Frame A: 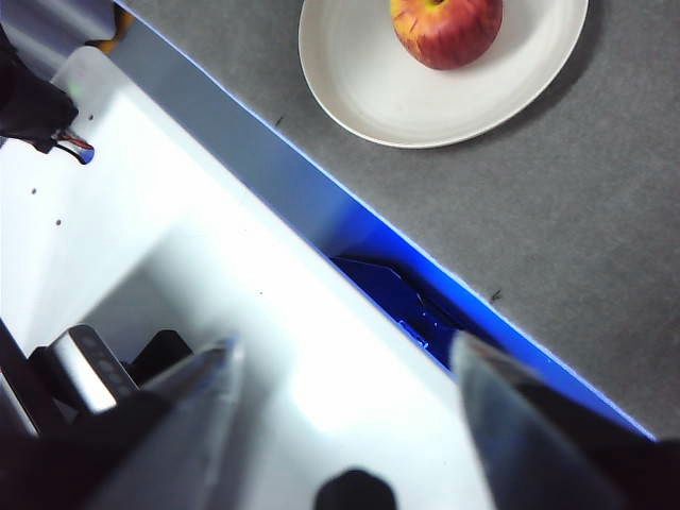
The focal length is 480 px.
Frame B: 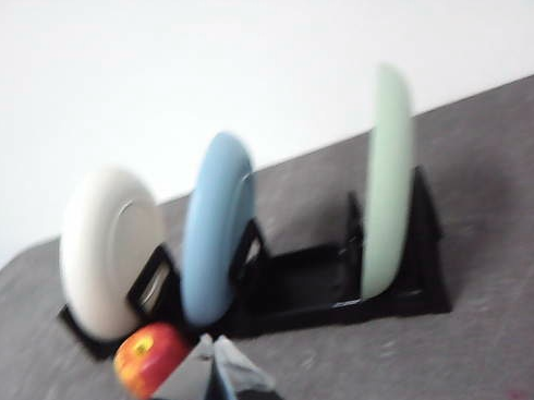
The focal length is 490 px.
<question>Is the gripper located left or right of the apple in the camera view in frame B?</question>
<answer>right</answer>
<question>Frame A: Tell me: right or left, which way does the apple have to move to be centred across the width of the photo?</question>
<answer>left</answer>
